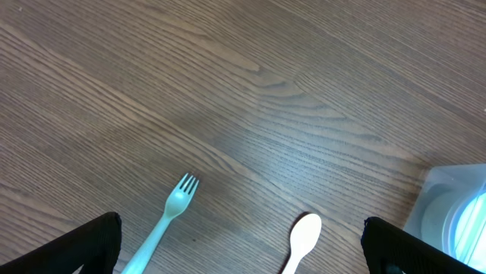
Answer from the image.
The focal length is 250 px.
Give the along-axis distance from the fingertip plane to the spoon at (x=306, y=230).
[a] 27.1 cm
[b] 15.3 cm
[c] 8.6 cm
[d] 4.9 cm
b
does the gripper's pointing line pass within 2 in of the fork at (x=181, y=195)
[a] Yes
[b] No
b
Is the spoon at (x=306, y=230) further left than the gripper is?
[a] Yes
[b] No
b
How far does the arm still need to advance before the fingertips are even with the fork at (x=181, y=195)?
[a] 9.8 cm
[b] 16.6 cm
b
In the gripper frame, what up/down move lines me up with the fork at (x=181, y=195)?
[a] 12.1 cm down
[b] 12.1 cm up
a
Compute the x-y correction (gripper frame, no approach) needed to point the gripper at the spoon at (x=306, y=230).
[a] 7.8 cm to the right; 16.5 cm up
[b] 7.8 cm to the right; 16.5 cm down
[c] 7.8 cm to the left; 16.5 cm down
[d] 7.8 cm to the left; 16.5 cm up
b
